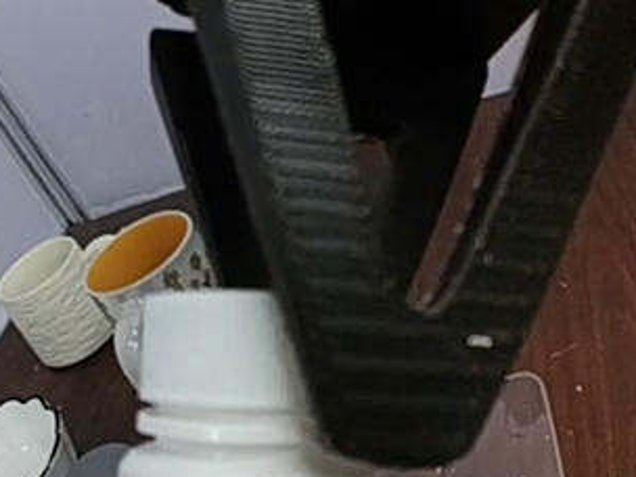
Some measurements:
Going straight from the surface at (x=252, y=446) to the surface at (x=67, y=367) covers 0.598 metres.
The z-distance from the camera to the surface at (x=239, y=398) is 0.072 metres.
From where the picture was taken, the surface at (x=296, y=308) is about 0.063 metres away.
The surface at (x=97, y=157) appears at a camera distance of 0.888 metres.
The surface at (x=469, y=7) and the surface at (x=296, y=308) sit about 0.066 metres from each other.
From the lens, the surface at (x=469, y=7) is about 0.106 metres away.
